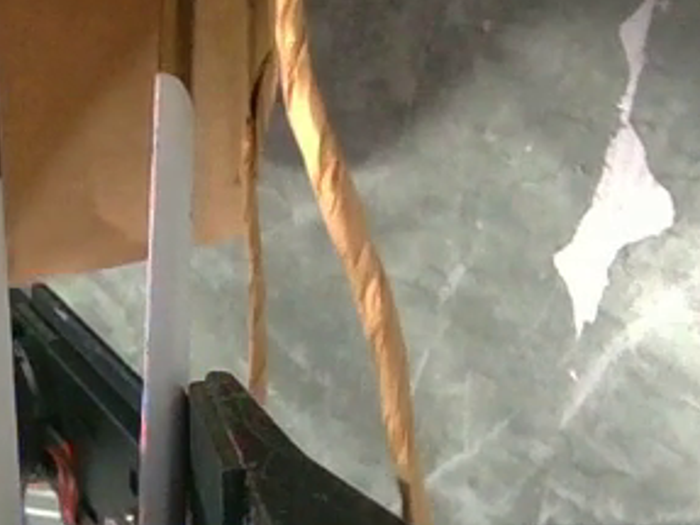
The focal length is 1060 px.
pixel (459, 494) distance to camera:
25 centimeters.
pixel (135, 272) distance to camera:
35 centimeters.
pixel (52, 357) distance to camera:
40 centimeters.
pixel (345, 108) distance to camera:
25 centimeters.
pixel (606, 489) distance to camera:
21 centimeters.
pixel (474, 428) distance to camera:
24 centimeters.
